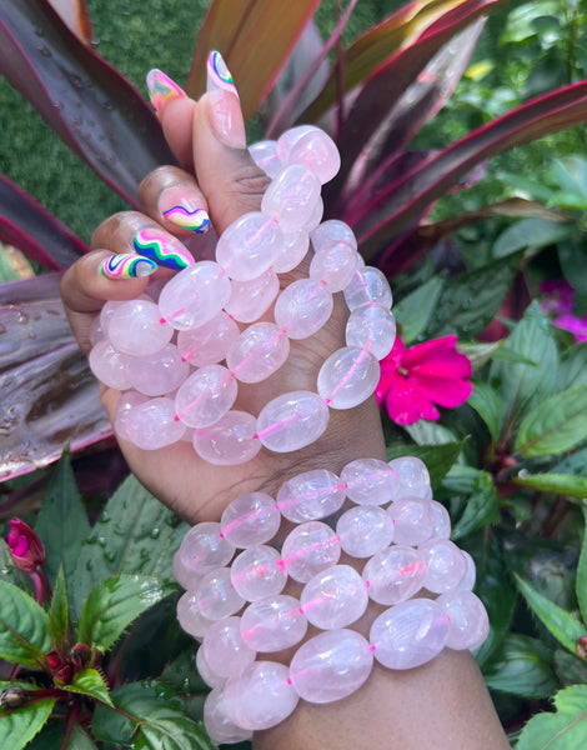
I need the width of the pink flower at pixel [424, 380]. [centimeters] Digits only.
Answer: 3.3
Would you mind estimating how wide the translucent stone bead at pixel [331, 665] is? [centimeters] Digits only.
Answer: 1.7
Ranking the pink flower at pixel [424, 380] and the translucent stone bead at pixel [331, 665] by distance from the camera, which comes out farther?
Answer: pink flower
